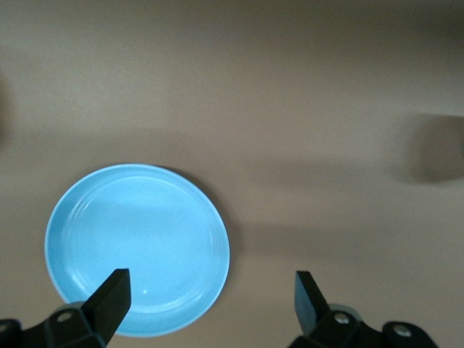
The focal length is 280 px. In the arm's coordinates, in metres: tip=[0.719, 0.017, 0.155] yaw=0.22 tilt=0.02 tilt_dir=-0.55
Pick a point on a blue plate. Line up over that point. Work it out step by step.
Blue plate: pixel (138, 217)
Going straight down, the gripper lands at: (220, 215)
Error right in the picture ≈ -0.094 m
Error up in the picture ≈ -0.007 m
Picture right, in the arm's axes = (cos(yaw), sin(yaw)) = (cos(0.22), sin(0.22)) = (0.976, 0.218)
Picture up, in the arm's axes = (-sin(yaw), cos(yaw)) = (-0.218, 0.976)
Move = error right × picture right + error up × picture up = -0.094 × (0.976, 0.218) + (-0.007) × (-0.218, 0.976) = (-0.090, -0.027) m
New position = tip + move = (0.719, 0.017) + (-0.090, -0.027) = (0.629, -0.010) m
Distance to move = √((-0.090)² + (-0.027)²) = 0.094 m
Lined up already (within 0.02 m)? 0.094 ≥ 0.02, so no
